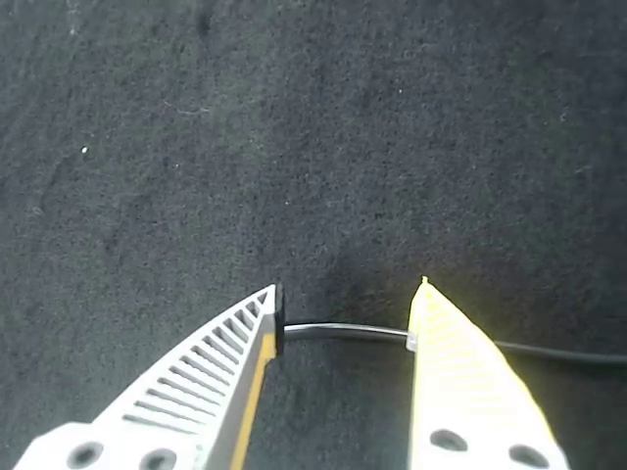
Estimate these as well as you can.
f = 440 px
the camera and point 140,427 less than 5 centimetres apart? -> no
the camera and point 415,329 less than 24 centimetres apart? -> yes
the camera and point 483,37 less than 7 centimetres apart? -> no
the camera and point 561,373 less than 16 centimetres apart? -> yes
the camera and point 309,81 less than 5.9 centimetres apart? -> no
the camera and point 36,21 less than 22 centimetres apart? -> yes
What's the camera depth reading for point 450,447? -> about 7.4 centimetres
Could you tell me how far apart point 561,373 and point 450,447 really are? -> about 6.8 centimetres
